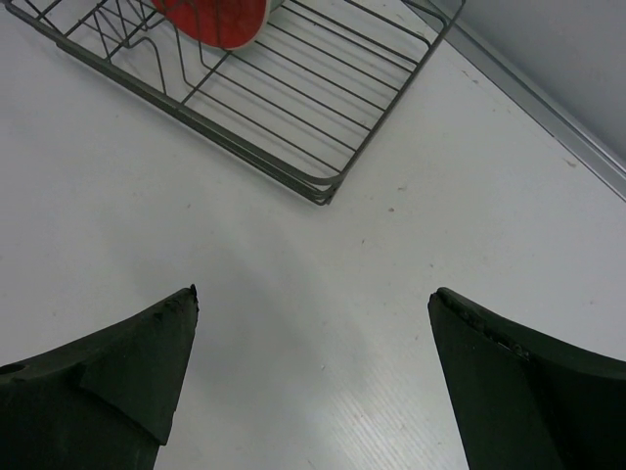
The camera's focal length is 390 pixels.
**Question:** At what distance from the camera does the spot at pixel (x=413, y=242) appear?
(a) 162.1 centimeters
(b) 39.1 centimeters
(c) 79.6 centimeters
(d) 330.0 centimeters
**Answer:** (b) 39.1 centimeters

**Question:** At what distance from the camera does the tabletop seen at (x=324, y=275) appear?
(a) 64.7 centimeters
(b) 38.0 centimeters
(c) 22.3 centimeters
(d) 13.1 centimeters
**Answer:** (b) 38.0 centimeters

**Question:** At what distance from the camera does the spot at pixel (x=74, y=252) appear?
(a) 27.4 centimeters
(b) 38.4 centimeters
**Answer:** (b) 38.4 centimeters

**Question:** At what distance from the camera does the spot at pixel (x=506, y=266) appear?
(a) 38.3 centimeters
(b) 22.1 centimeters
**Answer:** (a) 38.3 centimeters

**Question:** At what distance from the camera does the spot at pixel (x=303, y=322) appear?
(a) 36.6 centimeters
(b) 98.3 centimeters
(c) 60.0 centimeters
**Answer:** (a) 36.6 centimeters

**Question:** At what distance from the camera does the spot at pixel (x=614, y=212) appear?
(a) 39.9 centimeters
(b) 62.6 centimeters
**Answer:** (a) 39.9 centimeters

